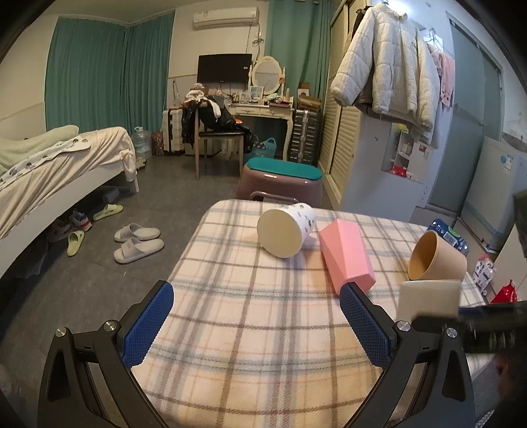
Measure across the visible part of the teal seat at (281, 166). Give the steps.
Actual size ≈ 30.9 cm
Edges: (247, 161), (322, 174)
Apparent size = √((322 - 247)² + (174 - 161)²) = 76 px
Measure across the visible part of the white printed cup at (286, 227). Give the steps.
Actual size ≈ 6.9 cm
Edges: (282, 207), (292, 256)
Apparent size = √((292 - 282)² + (256 - 207)²) = 50 px
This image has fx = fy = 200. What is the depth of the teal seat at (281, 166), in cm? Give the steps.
Distance from the camera = focal length × actual size / apparent size = 200 × 30.9 / 76 = 81.3 cm
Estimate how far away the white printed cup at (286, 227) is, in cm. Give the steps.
Distance from the camera = focal length × actual size / apparent size = 200 × 6.9 / 50 = 27.6 cm
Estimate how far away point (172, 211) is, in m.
1.33
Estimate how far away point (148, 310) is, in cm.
7.6
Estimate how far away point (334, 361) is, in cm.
16.1
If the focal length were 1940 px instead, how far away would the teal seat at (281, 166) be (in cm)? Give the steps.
Distance from the camera = focal length × actual size / apparent size = 1940 × 30.9 / 76 = 788.8 cm
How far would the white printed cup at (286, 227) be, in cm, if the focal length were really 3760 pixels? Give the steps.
Distance from the camera = focal length × actual size / apparent size = 3760 × 6.9 / 50 = 518.9 cm
